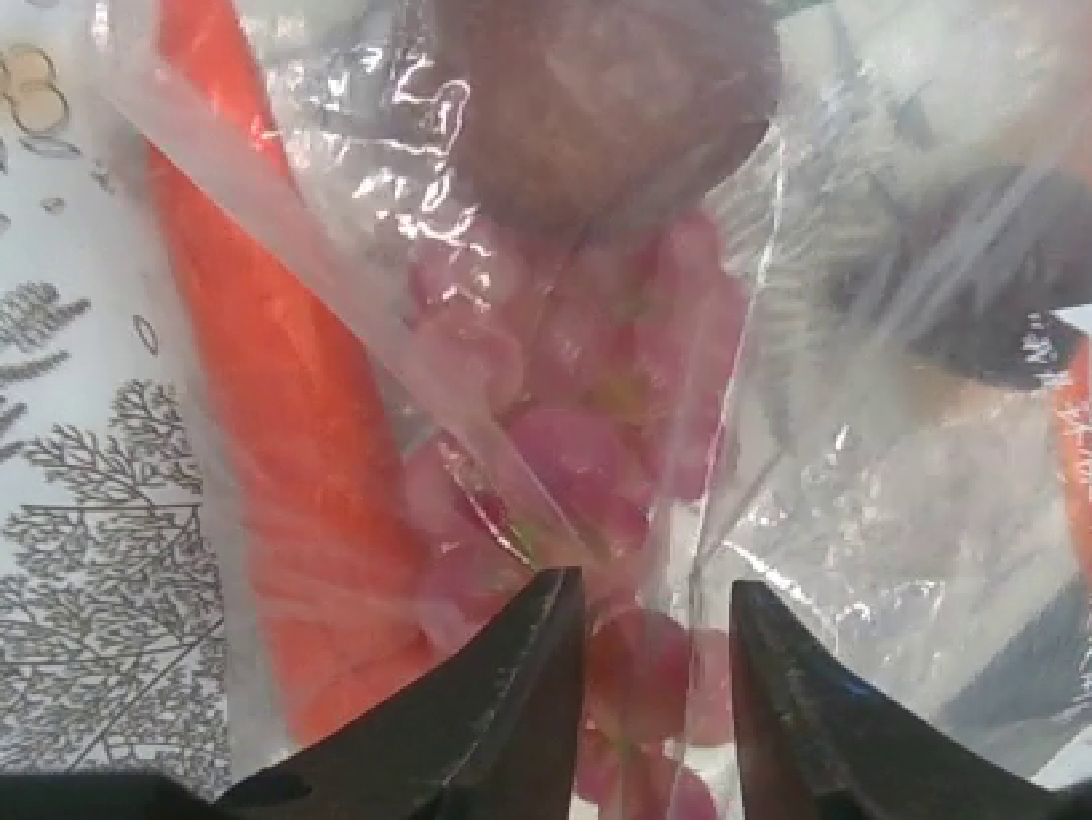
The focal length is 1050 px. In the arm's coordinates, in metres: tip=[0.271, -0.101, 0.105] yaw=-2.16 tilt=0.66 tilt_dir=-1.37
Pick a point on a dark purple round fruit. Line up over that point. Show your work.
Dark purple round fruit: pixel (591, 4)
Going straight down, the gripper lands at: (573, 522)
Offset right in the image: about 0.032 m
Offset up in the image: about 0.077 m
Image right, in the arm's axes = (cos(yaw), sin(yaw)) = (cos(-2.16), sin(-2.16)) = (-0.556, -0.831)
Image up, in the arm's axes = (-sin(yaw), cos(yaw)) = (0.831, -0.556)
Move = offset right * image right + offset up * image up = 0.032 * (-0.556, -0.831) + 0.077 * (0.831, -0.556) = (0.046, -0.069) m
New position = tip + move = (0.271, -0.101) + (0.046, -0.069) = (0.317, -0.170) m
Distance to move = sqrt(0.046^2 + (-0.069)^2) = 0.083 m
Already lined up (within 0.02 m)? 0.083 >= 0.02, so no
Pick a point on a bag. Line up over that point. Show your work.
Bag: pixel (823, 305)
Going straight down, the gripper lands at: (573, 522)
Offset right in the image: about 0.096 m
Offset up in the image: about 0.009 m
Image right, in the arm's axes = (cos(yaw), sin(yaw)) = (cos(-2.16), sin(-2.16)) = (-0.556, -0.831)
Image up, in the arm's axes = (-sin(yaw), cos(yaw)) = (0.831, -0.556)
Move = offset right * image right + offset up * image up = 0.096 * (-0.556, -0.831) + 0.009 * (0.831, -0.556) = (-0.046, -0.085) m
New position = tip + move = (0.271, -0.101) + (-0.046, -0.085) = (0.225, -0.186) m
Distance to move = sqrt((-0.046)^2 + (-0.085)^2) = 0.097 m
Already lined up (within 0.02 m)? 0.097 >= 0.02, so no
